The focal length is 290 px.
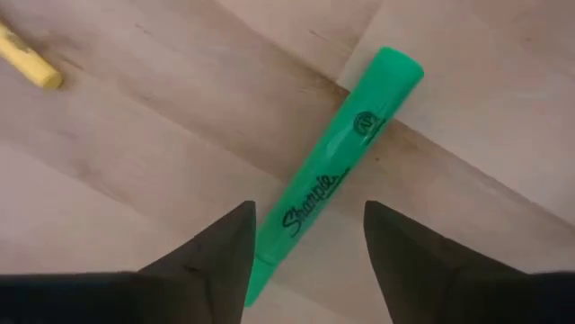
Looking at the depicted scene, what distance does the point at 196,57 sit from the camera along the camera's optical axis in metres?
0.118

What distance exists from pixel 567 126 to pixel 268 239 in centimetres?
13.3

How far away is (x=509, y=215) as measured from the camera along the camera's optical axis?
0.431 feet

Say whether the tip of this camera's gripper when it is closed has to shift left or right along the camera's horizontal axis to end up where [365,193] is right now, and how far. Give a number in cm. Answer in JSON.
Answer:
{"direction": "right", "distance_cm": 2.6}

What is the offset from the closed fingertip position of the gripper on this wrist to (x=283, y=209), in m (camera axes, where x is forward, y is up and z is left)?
(0.010, 0.000, 0.011)

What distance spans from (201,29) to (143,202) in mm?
82

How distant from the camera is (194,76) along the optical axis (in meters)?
0.120

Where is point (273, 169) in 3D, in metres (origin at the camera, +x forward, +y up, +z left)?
(0.130, -0.003, 0.005)

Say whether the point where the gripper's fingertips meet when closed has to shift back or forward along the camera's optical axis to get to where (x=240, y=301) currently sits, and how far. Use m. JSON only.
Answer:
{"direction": "back", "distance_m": 0.026}

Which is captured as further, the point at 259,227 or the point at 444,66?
the point at 259,227

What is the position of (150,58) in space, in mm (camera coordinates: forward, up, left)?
(119, 43, 55)

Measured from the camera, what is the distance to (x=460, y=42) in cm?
11.3

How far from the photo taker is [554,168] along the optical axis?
12.5 cm

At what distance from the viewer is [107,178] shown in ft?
0.439

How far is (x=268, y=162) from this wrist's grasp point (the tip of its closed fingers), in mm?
33

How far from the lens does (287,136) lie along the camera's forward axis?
0.412 feet

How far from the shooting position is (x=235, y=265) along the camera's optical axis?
77 mm

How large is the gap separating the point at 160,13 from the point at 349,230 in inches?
4.83

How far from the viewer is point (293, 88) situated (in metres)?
0.120

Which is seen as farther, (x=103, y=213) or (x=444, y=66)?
(x=103, y=213)

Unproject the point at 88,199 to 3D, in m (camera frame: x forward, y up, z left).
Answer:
(0.137, -0.017, 0.093)

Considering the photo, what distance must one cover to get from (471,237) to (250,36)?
133 millimetres

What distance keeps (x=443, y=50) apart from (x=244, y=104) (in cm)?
8.2

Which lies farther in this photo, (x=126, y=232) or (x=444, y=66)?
(x=126, y=232)
